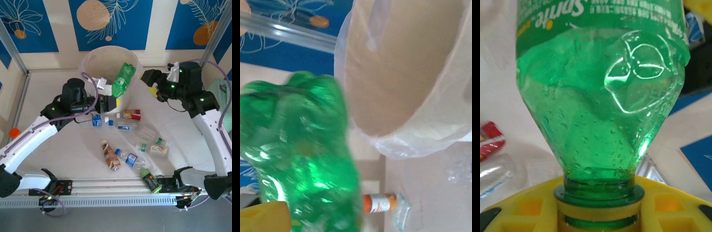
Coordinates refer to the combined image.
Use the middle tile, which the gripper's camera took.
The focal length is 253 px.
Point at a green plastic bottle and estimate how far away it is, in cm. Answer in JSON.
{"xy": [298, 169], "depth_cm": 13.2}
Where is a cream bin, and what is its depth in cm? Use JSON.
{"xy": [446, 66], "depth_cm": 17.6}
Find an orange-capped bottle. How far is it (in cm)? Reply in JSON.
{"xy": [378, 202], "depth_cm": 72.8}
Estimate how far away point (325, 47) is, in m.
0.866
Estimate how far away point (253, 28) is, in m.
0.750
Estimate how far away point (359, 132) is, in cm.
30.0
